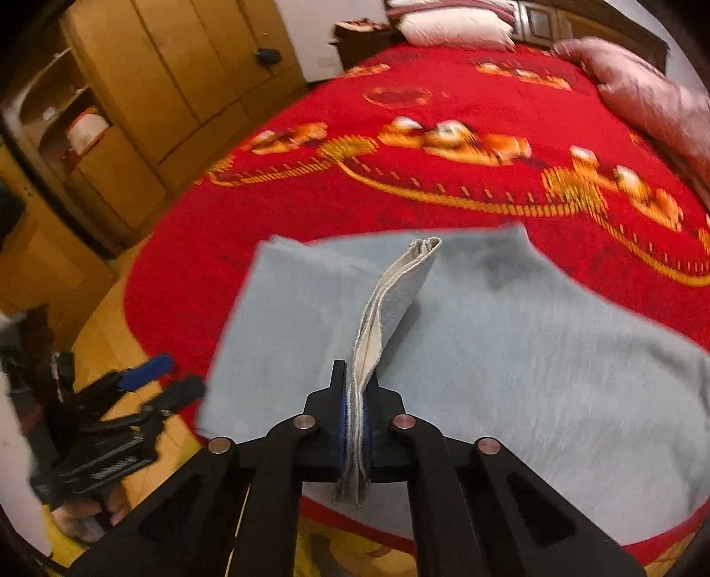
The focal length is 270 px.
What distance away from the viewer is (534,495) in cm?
4.4

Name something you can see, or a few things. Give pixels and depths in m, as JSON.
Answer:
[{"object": "pale grey-blue fleece pants", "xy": [510, 355], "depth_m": 0.149}]

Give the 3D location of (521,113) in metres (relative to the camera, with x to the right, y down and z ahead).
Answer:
(0.283, -0.314, 0.321)

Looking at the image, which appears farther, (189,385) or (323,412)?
(189,385)

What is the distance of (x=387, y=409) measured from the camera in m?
0.09

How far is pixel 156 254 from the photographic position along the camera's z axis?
0.34 meters

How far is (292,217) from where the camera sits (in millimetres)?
280

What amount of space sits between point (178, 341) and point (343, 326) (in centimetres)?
18.4

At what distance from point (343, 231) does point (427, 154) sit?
15.4cm

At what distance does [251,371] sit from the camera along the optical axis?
193 millimetres

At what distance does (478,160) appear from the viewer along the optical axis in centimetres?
26.4

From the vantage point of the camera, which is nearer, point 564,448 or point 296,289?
point 564,448

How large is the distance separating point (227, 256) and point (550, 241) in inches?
12.67

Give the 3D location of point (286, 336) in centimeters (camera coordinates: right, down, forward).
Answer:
(-5.2, 2.9, 19.9)

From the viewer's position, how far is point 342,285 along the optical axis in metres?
0.20

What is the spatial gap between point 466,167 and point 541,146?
0.14 meters

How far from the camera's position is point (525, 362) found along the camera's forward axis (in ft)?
0.47

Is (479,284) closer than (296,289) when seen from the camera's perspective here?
Yes
